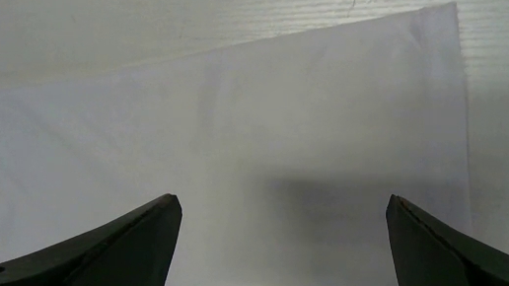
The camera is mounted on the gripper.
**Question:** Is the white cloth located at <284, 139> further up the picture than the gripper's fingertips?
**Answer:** Yes

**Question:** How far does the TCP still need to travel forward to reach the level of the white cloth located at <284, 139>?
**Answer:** Roughly 6.4 cm

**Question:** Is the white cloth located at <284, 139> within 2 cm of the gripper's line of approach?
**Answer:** No

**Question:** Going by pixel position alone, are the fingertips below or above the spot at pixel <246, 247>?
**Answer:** Above

